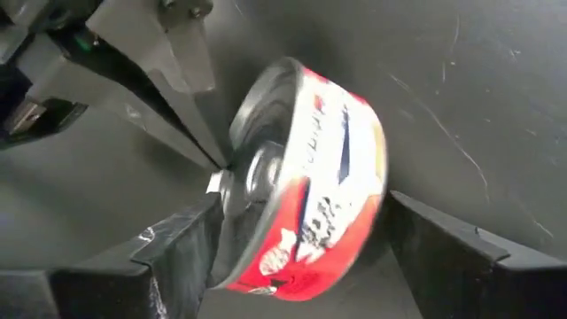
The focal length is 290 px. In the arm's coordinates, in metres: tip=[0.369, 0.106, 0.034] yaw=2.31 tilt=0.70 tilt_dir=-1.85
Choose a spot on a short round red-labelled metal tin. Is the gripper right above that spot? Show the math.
Short round red-labelled metal tin: pixel (307, 138)
Spot straight below the gripper: (310, 206)
Error right in the image ≈ 0.008 m
Error up in the image ≈ 0.019 m
Image right, in the arm's axes = (cos(yaw), sin(yaw)) = (cos(2.31), sin(2.31)) = (-0.674, 0.739)
Image up, in the arm's axes = (-sin(yaw), cos(yaw)) = (-0.739, -0.674)
Move = error right × image right + error up × image up = 0.008 × (-0.674, 0.739) + 0.019 × (-0.739, -0.674) = (-0.019, -0.007) m
Target = tip + move = (0.369, 0.106) + (-0.019, -0.007) = (0.350, 0.099) m
Distance to move = √((-0.019)² + (-0.007)²) = 0.02025 m
Lined up (within 0.02 m)? 0.02025 ≥ 0.02, so no
